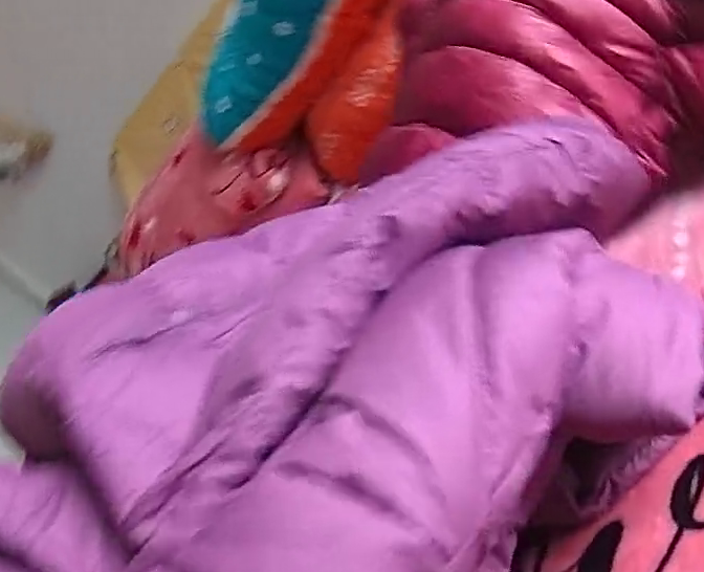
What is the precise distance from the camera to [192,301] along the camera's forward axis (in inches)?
11.91

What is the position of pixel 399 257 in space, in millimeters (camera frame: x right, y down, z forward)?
(15, -9, 249)

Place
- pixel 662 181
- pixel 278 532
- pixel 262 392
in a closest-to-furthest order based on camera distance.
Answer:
pixel 278 532, pixel 262 392, pixel 662 181

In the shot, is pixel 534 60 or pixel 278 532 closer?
pixel 278 532

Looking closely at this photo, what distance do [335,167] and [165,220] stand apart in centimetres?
44.9

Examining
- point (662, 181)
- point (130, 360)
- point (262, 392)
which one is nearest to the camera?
point (262, 392)

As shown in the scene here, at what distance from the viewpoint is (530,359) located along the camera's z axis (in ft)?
0.709

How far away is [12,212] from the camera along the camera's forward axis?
2506 mm

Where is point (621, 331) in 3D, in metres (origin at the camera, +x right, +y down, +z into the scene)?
(0.082, 0.010, 0.230)

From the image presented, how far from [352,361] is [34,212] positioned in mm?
2507

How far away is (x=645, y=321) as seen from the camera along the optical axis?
0.233 metres

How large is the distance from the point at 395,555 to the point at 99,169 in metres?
2.323

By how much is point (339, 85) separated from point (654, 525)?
1209 millimetres

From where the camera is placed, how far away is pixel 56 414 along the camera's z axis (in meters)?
0.262

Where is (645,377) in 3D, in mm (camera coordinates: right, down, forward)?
(88, 23, 223)

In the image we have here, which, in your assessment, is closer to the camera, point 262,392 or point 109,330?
point 262,392

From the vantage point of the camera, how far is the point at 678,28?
1.376 feet

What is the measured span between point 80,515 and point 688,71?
36.9 cm

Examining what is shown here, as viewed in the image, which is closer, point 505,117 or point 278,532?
point 278,532

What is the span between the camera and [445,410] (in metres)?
0.200

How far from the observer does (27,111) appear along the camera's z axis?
2.261m

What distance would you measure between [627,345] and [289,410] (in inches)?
4.07

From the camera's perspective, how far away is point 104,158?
7.518ft
